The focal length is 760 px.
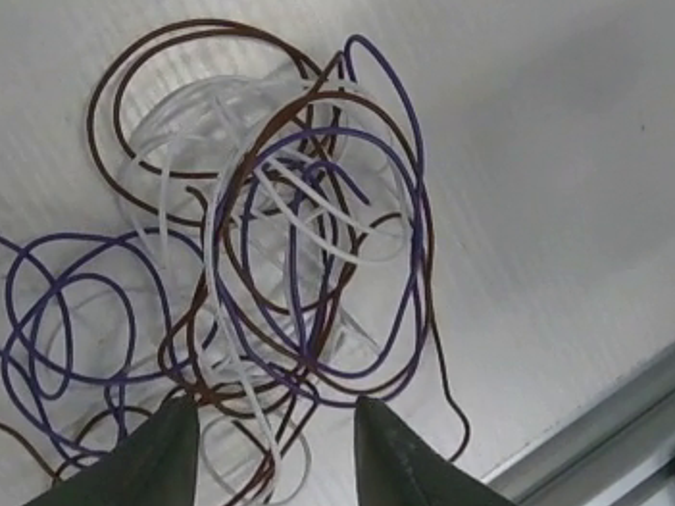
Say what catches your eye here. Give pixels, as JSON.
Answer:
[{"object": "cables", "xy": [239, 287]}]

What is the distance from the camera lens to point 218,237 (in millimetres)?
235

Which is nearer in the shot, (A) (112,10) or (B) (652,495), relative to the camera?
(A) (112,10)

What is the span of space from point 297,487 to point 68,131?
14.4 cm

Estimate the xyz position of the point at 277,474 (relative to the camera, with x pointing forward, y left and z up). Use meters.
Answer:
(0.261, 0.022, -0.079)

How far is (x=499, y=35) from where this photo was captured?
261 mm

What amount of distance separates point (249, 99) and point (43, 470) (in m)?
0.136

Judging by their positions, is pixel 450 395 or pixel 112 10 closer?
pixel 112 10

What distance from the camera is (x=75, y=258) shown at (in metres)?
0.226

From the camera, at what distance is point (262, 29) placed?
23.4 centimetres

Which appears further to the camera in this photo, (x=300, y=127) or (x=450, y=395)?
(x=450, y=395)

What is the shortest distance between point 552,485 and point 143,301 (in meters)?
0.183

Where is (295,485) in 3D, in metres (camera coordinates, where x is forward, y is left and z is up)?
(0.265, 0.017, -0.084)

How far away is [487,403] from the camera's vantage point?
0.286 metres

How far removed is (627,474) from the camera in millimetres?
318

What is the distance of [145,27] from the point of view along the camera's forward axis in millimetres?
223

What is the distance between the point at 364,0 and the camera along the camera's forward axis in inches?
9.60

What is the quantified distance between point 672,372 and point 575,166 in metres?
0.101
